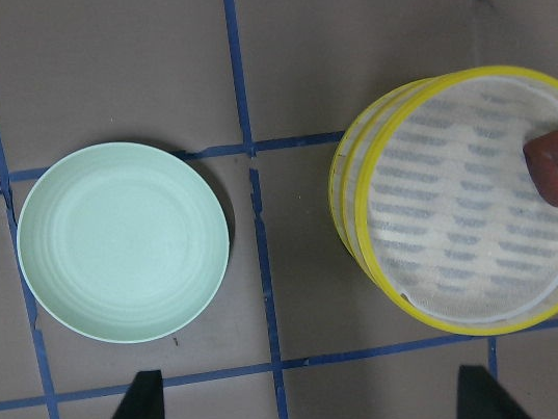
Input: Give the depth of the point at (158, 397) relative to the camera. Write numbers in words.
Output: fourteen centimetres
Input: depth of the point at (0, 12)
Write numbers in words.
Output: forty-five centimetres
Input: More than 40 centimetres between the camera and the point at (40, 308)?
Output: yes
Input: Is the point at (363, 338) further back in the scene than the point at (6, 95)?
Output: yes
